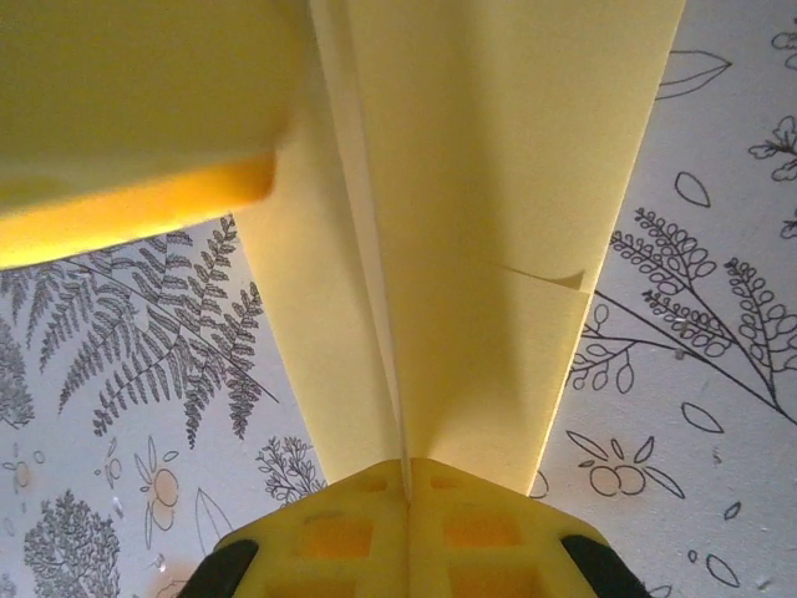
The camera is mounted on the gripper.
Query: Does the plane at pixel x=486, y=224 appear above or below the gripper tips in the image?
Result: Above
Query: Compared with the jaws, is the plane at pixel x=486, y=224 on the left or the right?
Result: Right
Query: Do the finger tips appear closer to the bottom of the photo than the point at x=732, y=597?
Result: No
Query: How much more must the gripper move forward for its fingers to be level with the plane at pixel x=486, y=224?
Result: Roughly 2 centimeters
